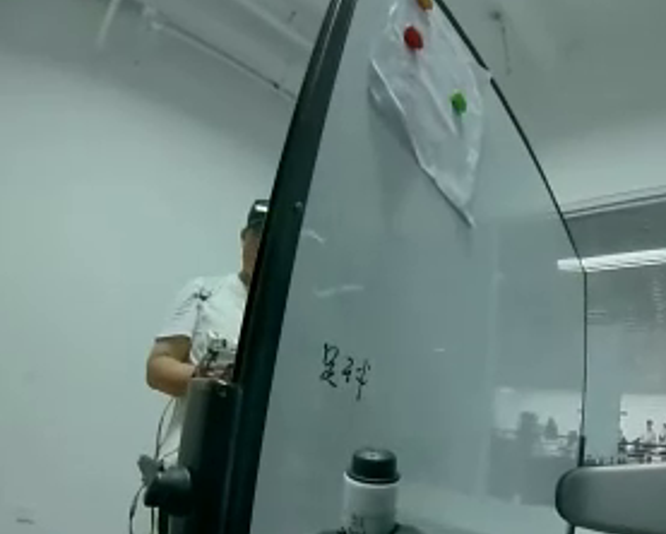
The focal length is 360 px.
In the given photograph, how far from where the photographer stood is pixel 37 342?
154.0 cm

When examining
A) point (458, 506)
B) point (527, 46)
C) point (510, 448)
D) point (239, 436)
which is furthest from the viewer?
point (527, 46)

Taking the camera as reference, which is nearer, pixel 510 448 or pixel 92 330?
pixel 510 448

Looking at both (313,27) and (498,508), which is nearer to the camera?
(498,508)

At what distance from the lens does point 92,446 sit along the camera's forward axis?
5.172 feet

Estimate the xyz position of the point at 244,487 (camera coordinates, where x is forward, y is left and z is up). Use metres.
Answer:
(0.163, 0.049, -0.111)

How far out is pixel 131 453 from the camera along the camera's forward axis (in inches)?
66.66

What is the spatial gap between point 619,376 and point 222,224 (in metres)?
2.471

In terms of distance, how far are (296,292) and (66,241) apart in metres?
2.063

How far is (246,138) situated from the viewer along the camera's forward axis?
104.95 inches

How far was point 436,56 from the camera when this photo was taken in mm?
429

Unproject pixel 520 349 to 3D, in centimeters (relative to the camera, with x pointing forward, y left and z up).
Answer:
(51.2, -29.4, -12.1)

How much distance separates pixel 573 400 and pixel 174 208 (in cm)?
225.6

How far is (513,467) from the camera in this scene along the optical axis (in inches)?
17.80

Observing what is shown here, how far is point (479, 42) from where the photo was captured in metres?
2.407

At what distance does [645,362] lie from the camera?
135.4cm

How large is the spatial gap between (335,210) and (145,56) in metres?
2.699

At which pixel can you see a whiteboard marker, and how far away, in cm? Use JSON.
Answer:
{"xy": [371, 532], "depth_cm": 8.5}
